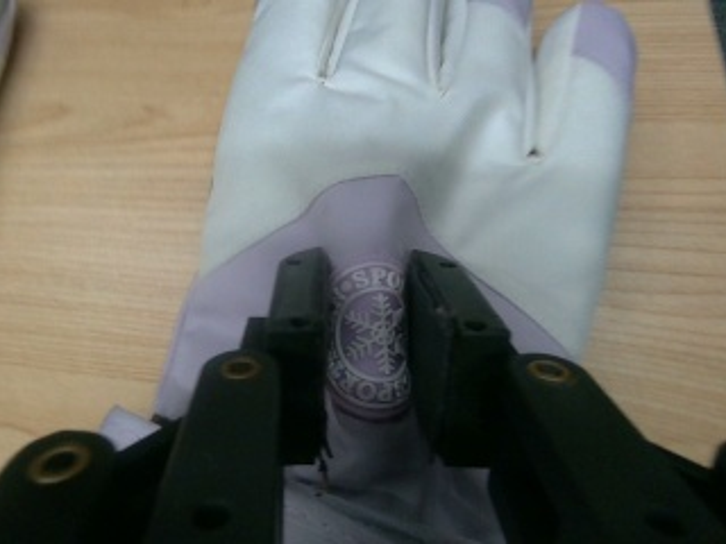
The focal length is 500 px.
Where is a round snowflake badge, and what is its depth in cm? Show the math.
Position in the image: (368, 357)
Edges: (368, 264), (368, 418)
Size in the image = 418 - 264 = 154 px
Physical size ≈ 2.9 cm
Distance = focal length × physical size / size in the image = 500 × 2.9 / 154 = 9.4 cm
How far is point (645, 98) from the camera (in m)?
0.159
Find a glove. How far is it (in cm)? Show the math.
Position in the image: (416, 139)
Edges: (207, 215), (594, 307)
Size in the image = √((594 - 207)² + (307 - 215)²) = 398 px
Physical size ≈ 9.1 cm
Distance = focal length × physical size / size in the image = 500 × 9.1 / 398 = 11.4 cm
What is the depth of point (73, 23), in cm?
19.9
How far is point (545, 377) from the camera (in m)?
0.068
